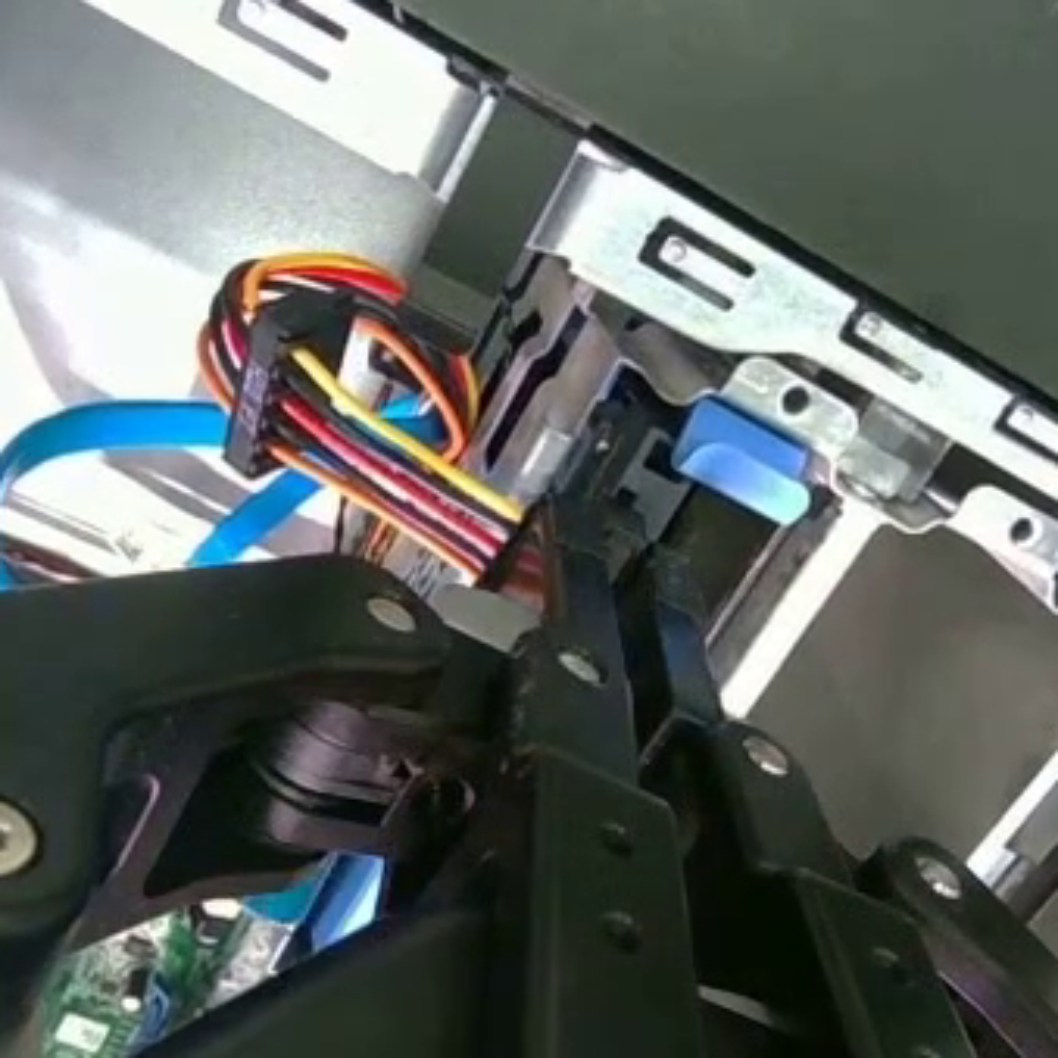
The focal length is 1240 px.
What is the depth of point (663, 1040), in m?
0.077
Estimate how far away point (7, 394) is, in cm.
29.6
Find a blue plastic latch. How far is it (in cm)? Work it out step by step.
Pixel: (728, 450)
Endpoints: (683, 428), (810, 495)
Apparent size = √((810 - 683)² + (495 - 428)²) = 144 px
Physical size ≈ 1.7 cm
Distance from the camera = focal length · physical size / apparent size = 1240 · 1.7 / 144 = 14.6 cm
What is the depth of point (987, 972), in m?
0.112
